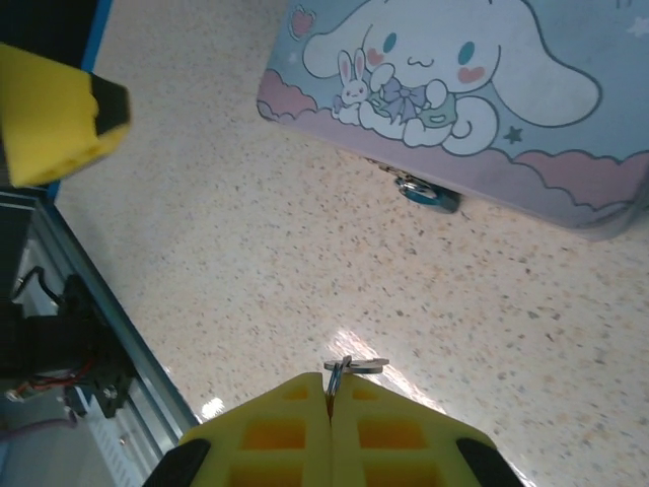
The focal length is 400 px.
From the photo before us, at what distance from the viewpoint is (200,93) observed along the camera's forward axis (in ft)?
1.235

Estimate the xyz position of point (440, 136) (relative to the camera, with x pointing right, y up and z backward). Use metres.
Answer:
(0.042, 0.041, -0.146)

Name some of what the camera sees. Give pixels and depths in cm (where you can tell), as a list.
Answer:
- pale blue cartoon tin (487, 102): 13.6 cm
- key (356, 365)
- padlock (426, 189)

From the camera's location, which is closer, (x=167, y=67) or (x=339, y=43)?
(x=339, y=43)

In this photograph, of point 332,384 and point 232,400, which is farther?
point 232,400

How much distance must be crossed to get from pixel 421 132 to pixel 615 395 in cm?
13.9

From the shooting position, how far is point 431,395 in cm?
21.6

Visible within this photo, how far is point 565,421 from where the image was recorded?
0.582 feet

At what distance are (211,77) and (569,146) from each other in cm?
33.3

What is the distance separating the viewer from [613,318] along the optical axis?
17.0 centimetres

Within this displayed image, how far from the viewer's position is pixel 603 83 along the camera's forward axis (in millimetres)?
115

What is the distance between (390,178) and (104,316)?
0.381m

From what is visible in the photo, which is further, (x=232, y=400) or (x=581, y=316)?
(x=232, y=400)

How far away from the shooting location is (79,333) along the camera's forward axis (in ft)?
1.413

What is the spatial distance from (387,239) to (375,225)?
13mm

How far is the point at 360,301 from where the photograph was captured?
24.9 centimetres

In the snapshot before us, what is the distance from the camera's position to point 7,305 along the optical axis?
15.22 inches

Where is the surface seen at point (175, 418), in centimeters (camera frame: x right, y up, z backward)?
(-13.6, -15.5, -35.7)
